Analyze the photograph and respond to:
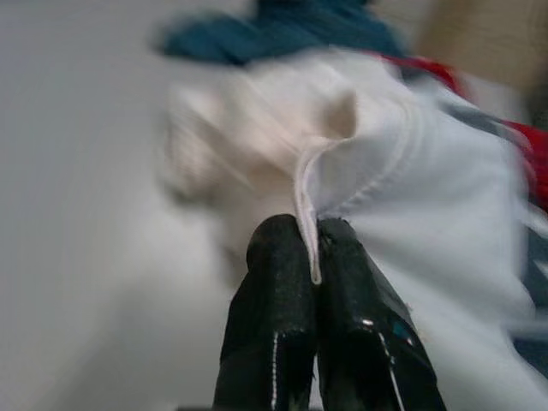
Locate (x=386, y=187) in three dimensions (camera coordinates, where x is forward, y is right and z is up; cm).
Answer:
(9.9, 3.2, 0.6)

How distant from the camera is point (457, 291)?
107 mm

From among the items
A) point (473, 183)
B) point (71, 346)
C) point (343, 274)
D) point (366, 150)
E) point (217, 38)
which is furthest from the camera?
point (217, 38)

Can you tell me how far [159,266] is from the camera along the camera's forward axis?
198mm

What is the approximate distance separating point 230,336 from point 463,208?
93 mm

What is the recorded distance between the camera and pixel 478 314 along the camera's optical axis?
0.107 metres

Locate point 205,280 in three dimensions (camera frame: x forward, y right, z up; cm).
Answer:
(19.8, -3.9, -4.2)

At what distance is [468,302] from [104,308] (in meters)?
0.162

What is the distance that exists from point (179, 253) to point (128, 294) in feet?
0.121

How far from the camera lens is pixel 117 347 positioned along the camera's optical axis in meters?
0.161

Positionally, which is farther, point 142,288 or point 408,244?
point 142,288

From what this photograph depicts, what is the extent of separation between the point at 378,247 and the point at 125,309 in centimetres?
13.4

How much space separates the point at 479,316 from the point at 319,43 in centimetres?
40.5

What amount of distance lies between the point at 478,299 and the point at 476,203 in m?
0.033

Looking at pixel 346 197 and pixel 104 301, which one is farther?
pixel 104 301

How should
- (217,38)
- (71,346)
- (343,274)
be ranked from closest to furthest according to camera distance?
(343,274) < (71,346) < (217,38)

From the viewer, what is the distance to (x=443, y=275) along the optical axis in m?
0.107

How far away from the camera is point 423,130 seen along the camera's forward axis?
9.9 cm

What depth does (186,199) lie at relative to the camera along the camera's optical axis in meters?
0.240

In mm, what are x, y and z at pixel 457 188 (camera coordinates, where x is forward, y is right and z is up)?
(115, 62, 6)

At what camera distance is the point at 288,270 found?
2.58 inches

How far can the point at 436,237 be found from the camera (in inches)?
4.26

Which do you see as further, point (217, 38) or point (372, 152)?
point (217, 38)
